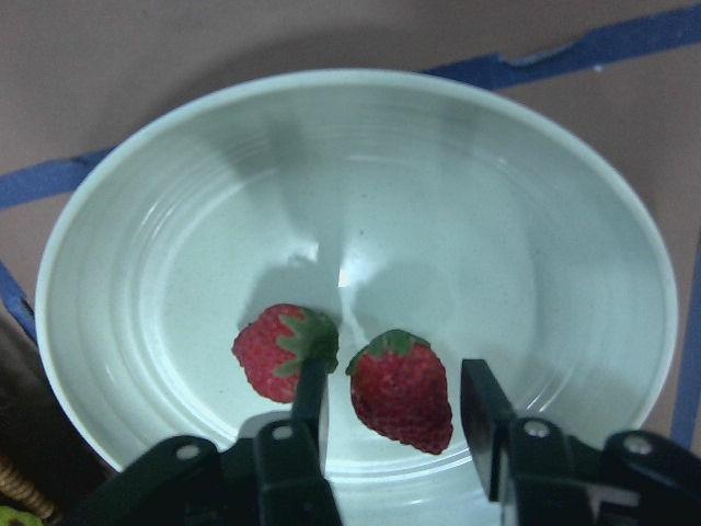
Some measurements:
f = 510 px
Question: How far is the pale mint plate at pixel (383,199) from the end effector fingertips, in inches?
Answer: 2 in.

